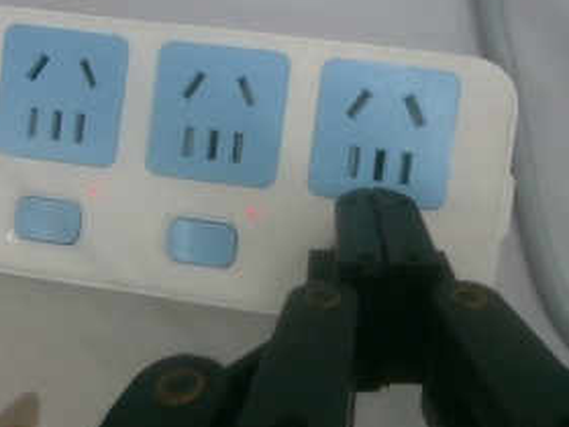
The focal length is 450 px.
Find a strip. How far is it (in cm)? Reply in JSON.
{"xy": [470, 248], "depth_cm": 10.9}
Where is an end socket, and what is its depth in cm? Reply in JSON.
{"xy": [386, 129], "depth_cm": 10.9}
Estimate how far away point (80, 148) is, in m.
0.114
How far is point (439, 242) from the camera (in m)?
0.109
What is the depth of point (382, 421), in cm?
13.9
